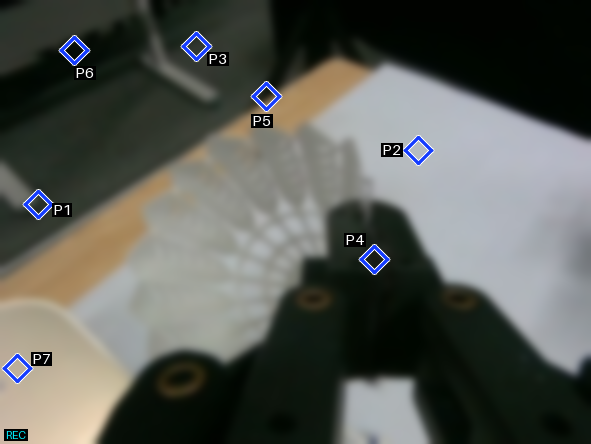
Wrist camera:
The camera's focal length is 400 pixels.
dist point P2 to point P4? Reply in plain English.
Measured in 3D, the distance from point P2 to point P4 is 43.1 centimeters.
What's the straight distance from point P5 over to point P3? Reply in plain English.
The direct distance between point P5 and point P3 works out to 64.6 centimeters.
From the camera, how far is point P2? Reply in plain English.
The photo places point P2 at a depth of 48.4 centimeters.
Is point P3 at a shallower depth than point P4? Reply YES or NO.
NO.
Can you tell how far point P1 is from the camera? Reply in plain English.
The photo places point P1 at a depth of 134.5 centimeters.
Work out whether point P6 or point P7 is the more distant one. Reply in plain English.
Seen from the camera, of point P6 and point P7 the further one is point P6.
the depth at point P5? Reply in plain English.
The z-distance from the camera to point P5 is 158.8 centimeters.
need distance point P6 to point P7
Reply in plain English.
The distance of point P6 from point P7 is about 218.4 centimeters.
